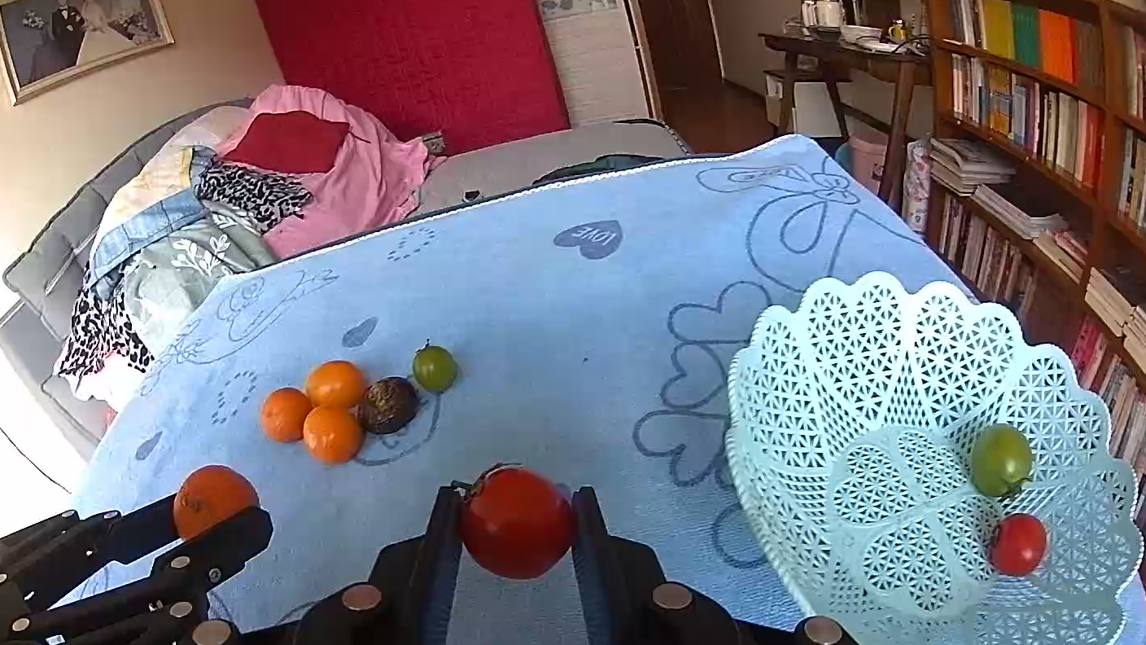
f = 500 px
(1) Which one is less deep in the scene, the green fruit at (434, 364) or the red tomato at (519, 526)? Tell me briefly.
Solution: The red tomato, I think.
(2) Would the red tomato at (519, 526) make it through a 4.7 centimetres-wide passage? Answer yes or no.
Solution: Yes.
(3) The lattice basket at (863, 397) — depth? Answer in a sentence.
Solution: It's roughly 21.0 centimetres from the lens.
